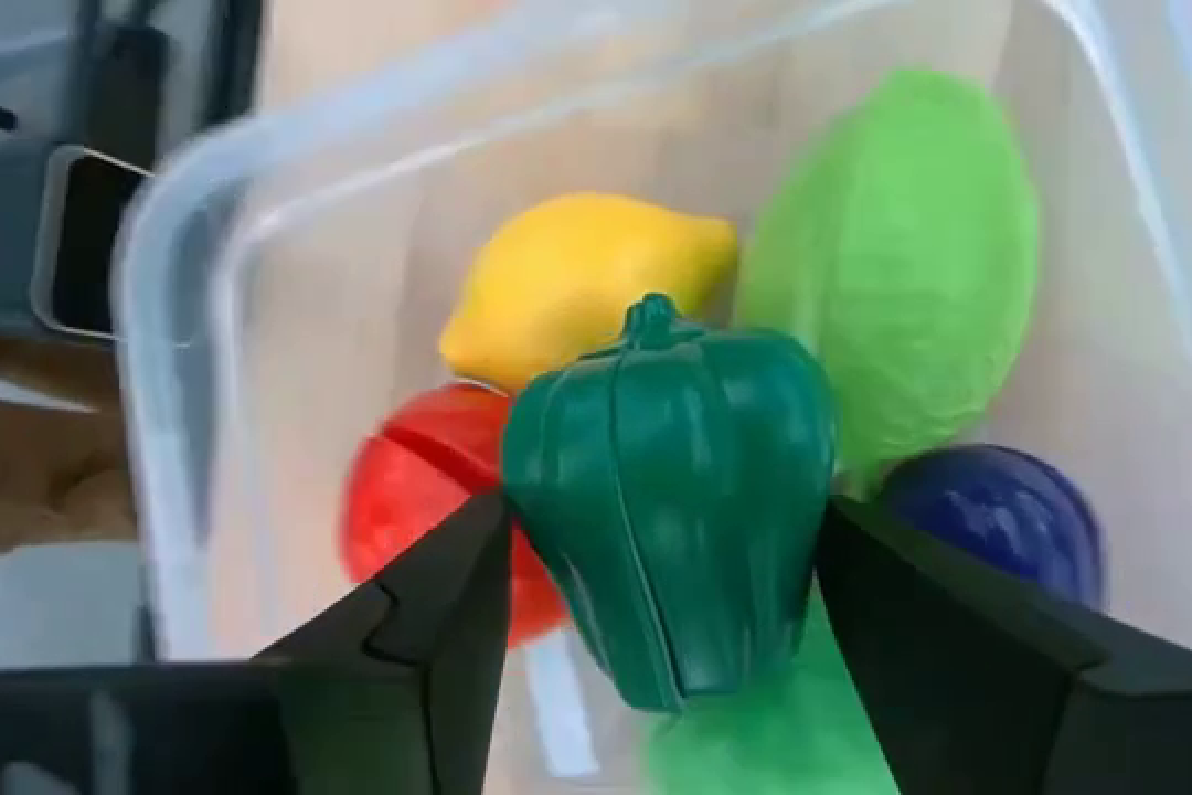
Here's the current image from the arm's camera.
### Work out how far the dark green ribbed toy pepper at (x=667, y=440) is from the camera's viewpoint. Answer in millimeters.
91 mm.

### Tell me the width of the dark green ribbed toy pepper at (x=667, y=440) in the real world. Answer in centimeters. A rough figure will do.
Looks like 4 cm.

